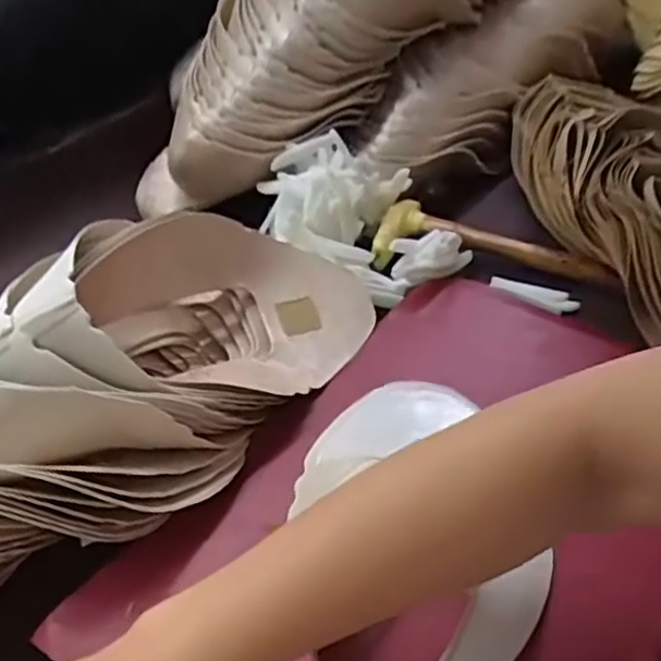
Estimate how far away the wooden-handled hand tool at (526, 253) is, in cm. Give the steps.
Edges: (374, 258), (614, 276)
Physical span across the view ≈ 20.6 cm
Apparent span = √((614 - 374)² + (276 - 258)²) = 241 px
Focal length ≈ 710 px
Distance = focal length × physical span / apparent span = 710 × 20.6 / 241 = 60.7 cm
